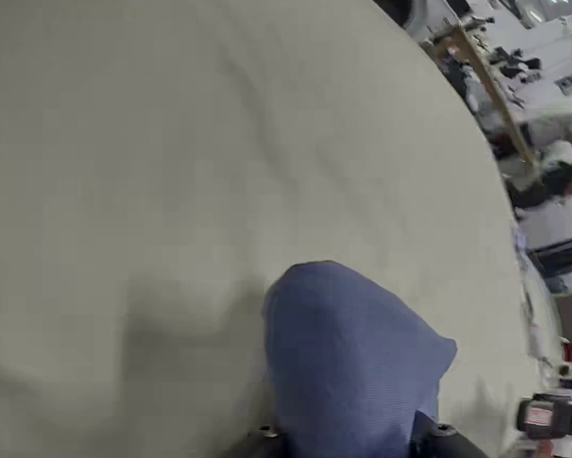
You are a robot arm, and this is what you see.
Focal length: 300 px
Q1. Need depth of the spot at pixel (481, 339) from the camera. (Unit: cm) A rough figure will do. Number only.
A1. 34

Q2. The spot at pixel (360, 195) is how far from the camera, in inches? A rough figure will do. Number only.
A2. 10

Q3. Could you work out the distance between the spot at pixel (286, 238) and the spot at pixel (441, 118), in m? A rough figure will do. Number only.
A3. 0.62

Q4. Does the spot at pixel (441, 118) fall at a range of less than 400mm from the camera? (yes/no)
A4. no

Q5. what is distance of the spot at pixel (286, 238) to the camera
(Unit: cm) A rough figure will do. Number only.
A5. 19

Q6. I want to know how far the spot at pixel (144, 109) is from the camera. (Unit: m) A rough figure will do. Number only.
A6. 0.15

